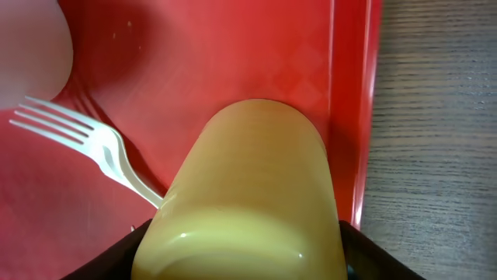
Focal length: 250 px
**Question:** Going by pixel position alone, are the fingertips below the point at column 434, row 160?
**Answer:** yes

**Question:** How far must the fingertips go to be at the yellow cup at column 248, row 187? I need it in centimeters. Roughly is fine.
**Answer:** 3 cm

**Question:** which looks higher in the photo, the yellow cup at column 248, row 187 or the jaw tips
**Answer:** the yellow cup at column 248, row 187

